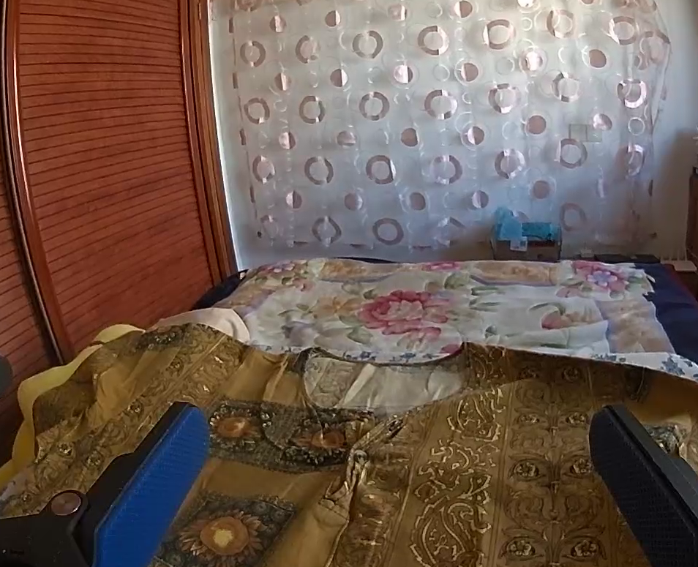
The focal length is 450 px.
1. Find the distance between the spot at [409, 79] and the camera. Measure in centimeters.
205.8 cm.
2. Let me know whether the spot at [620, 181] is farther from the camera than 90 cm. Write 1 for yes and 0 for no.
1
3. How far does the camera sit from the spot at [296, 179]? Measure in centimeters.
237.9 cm.
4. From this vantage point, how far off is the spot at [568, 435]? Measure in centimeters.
32.6 cm.
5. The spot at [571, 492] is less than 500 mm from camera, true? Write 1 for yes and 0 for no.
1
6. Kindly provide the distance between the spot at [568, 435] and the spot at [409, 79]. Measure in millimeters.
2057 mm.
